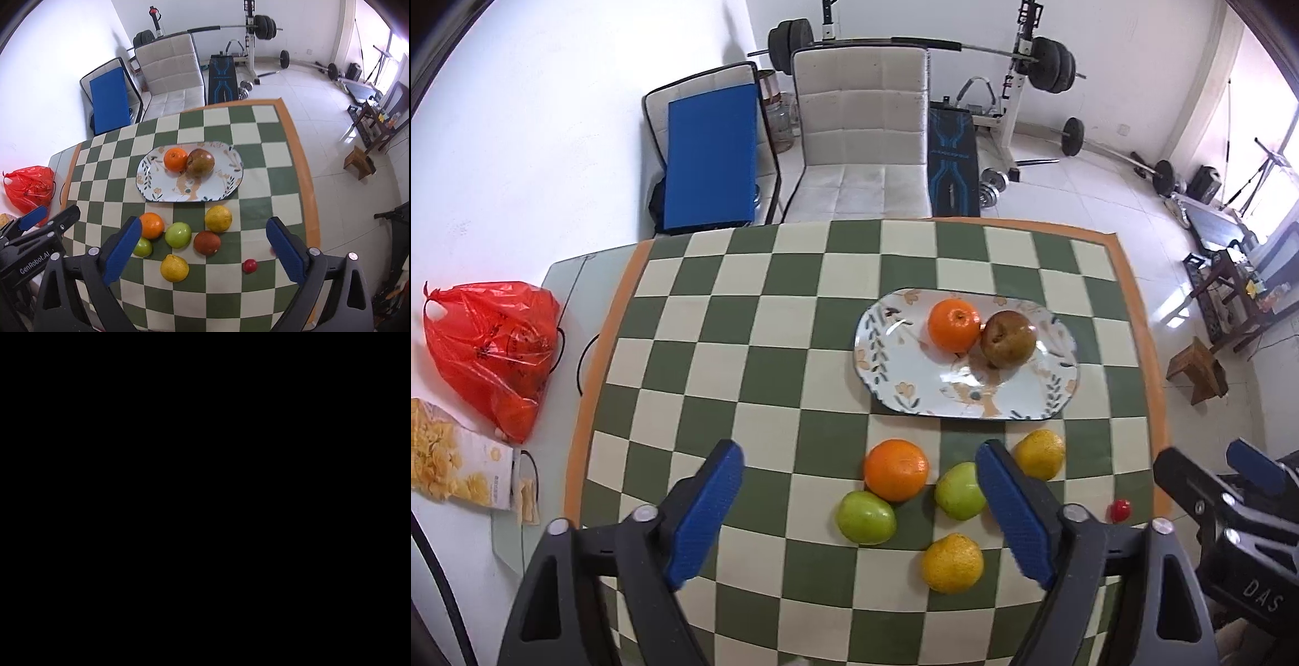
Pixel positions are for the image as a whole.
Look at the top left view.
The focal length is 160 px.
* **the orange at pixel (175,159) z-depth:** 372 mm
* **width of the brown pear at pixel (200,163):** 62 mm
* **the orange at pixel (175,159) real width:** 57 mm
